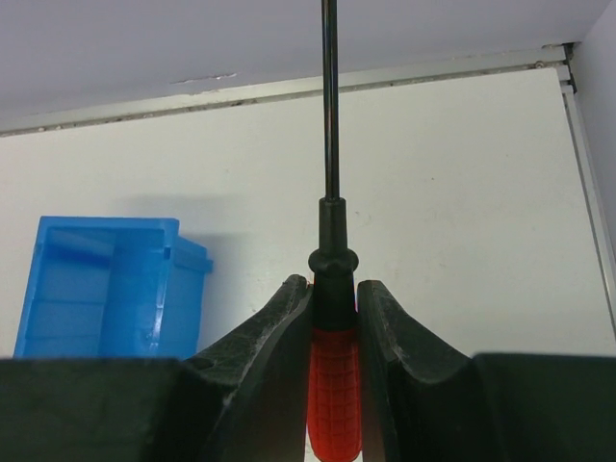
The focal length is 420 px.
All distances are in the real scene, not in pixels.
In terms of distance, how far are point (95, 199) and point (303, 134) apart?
29.3cm

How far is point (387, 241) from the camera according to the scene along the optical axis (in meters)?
0.503

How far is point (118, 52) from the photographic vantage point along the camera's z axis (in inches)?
19.92

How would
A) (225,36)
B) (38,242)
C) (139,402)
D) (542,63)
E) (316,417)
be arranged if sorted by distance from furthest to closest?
(542,63) → (225,36) → (38,242) → (316,417) → (139,402)

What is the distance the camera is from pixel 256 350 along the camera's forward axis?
0.079 m

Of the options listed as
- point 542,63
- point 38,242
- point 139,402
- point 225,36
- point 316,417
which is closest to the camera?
point 139,402

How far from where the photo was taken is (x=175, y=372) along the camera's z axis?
0.034 meters

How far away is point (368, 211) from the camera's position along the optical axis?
0.515 m

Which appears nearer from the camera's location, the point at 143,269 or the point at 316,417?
the point at 316,417

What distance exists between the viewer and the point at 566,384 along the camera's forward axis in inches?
1.20

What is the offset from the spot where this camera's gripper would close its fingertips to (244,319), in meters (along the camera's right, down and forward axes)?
(-0.085, 0.089, 0.367)

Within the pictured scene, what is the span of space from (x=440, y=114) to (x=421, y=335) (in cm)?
49.3

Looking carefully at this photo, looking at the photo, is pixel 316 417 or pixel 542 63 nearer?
pixel 316 417

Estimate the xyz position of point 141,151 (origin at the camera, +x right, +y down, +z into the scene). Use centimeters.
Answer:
(-22.5, -10.8, 58.7)

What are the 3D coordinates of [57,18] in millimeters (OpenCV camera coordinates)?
(-258, -219, 450)

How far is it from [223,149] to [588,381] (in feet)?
1.850

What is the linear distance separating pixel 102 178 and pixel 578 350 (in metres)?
0.634

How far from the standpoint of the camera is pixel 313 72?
559 mm

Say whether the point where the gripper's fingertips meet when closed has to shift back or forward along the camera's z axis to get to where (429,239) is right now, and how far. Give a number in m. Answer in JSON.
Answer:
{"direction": "forward", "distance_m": 0.346}

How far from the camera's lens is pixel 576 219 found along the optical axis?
0.469m

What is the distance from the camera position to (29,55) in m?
0.506

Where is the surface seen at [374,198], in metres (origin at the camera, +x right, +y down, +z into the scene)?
(0.084, -0.040, 0.516)

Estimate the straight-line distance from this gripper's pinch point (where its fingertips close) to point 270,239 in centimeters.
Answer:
38.5

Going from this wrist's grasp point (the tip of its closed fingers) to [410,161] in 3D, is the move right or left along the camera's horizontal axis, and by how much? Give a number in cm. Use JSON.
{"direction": "right", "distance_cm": 12.0}

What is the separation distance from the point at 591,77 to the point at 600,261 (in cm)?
23.6

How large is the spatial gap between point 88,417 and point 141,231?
1.477 feet
